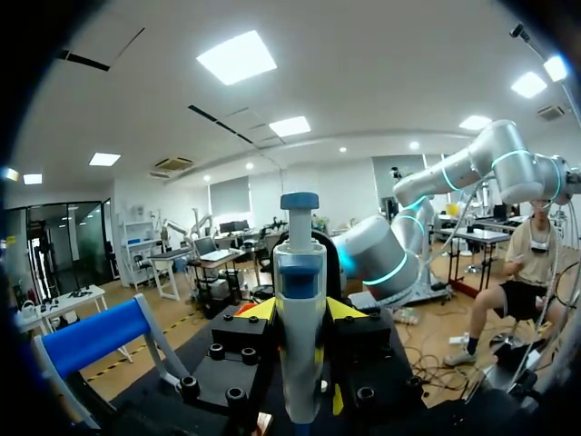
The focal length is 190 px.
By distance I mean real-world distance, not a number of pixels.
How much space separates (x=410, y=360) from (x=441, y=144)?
4718 mm

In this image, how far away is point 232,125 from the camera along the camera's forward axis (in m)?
2.566

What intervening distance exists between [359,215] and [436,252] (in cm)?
228.2

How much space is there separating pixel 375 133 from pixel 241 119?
252.2 centimetres

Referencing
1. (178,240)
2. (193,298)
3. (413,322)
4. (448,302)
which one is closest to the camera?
(413,322)

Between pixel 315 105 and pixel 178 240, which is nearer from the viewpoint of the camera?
pixel 315 105

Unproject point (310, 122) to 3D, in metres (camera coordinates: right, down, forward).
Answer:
(0.171, -1.741, 2.862)

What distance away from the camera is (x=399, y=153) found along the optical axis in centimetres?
449.4

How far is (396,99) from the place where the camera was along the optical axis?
204.3 centimetres

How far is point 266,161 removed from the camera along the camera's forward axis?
4471mm

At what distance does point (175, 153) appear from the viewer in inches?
115.52

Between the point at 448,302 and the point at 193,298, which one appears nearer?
the point at 448,302

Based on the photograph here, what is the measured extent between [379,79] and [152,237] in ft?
18.067

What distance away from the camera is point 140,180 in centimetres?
355.5

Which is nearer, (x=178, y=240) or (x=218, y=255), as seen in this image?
(x=218, y=255)

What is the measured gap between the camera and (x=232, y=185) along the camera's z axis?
5720mm

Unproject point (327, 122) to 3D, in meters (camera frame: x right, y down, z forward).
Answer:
(0.467, -1.777, 2.901)

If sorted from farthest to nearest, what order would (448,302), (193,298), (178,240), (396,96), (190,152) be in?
(178,240)
(190,152)
(193,298)
(396,96)
(448,302)

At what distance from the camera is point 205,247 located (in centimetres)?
223.4

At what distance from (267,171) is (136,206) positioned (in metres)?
3.790

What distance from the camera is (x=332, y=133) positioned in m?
3.449

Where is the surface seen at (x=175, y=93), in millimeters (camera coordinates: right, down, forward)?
(-1340, -1449, 1372)

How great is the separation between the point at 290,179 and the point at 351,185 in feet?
5.673
